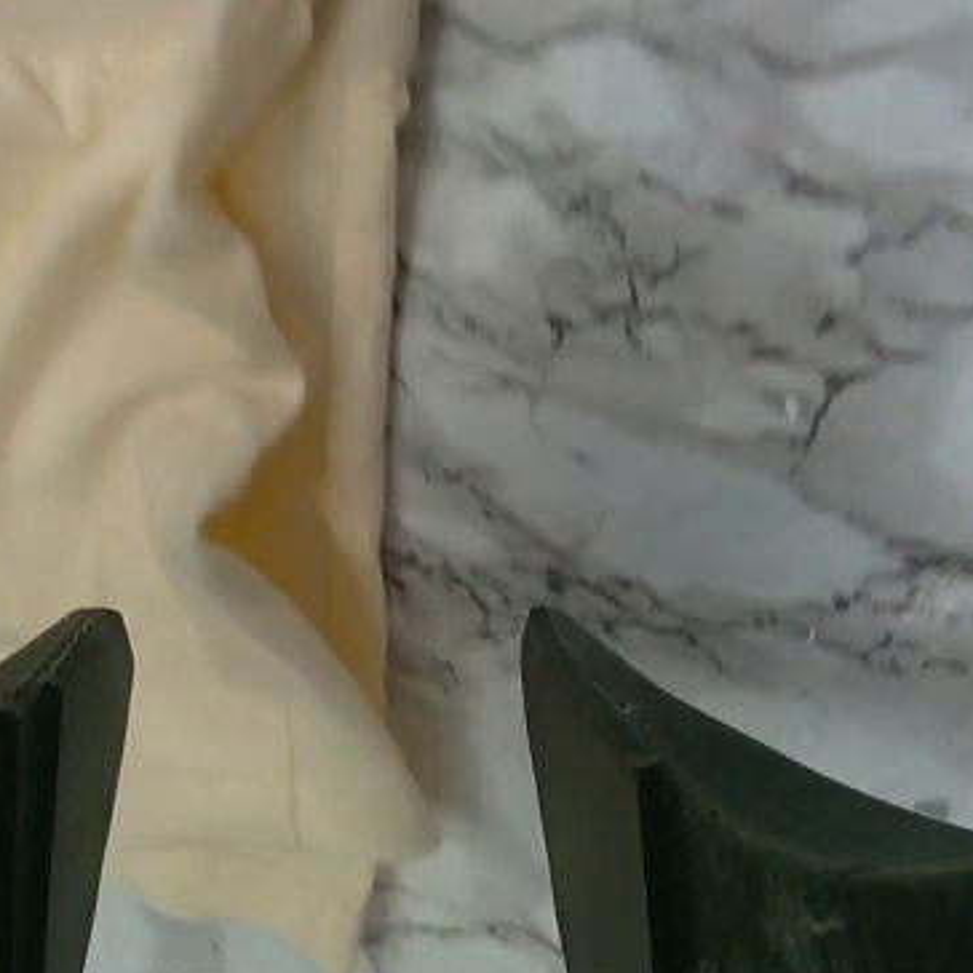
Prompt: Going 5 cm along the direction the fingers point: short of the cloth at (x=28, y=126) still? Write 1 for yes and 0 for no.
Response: 1

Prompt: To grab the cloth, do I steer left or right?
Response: left

